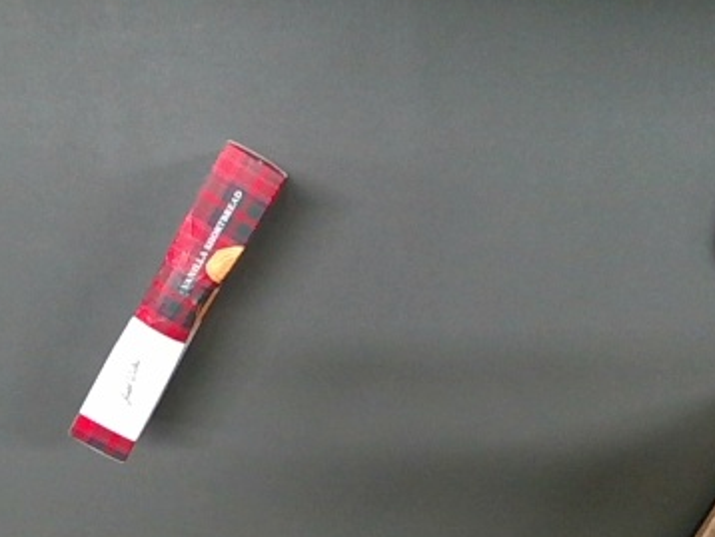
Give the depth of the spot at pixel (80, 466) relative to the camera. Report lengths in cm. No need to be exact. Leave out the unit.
55

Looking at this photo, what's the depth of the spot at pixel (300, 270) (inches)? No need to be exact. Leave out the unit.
22

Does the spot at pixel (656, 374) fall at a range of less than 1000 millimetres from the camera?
yes

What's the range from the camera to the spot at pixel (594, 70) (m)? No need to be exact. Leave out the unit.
0.56

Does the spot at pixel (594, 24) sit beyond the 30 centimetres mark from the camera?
yes

